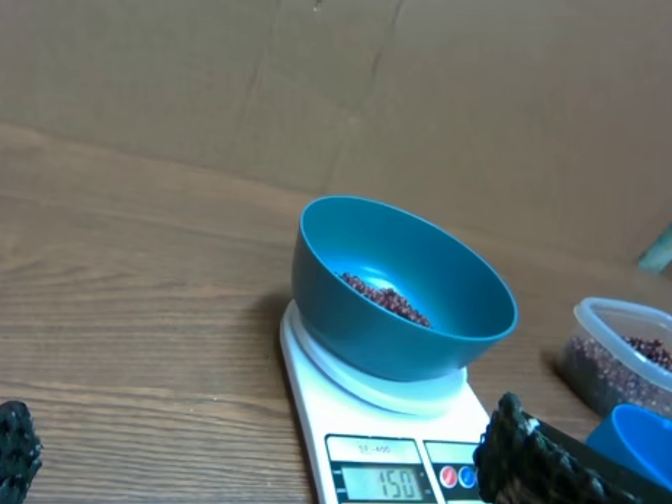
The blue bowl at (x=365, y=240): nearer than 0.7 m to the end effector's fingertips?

Yes.

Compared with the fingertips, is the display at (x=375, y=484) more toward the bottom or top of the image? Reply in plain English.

The display at (x=375, y=484) is closer to the bottom edge than the fingertips.

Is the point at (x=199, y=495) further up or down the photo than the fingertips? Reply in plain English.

In the photo, the point at (x=199, y=495) appears further down.

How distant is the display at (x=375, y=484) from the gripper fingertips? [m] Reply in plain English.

The display at (x=375, y=484) sits 0.217 m from the gripper's fingertips.

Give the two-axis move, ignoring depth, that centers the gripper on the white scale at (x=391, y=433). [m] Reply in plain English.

The planar move that aligns the end effector with the white scale at (x=391, y=433) is 0.081 m right and 0.165 m down.

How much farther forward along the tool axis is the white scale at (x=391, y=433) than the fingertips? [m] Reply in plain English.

In the pointing direction, the distance still to close between the jaws and the white scale at (x=391, y=433) is 0.158 m.

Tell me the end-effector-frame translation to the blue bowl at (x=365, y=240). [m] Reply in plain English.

The hand-frame displacement from the fingertips to the blue bowl at (x=365, y=240) is 0.085 m right, 0.094 m down and 0.314 m forward.

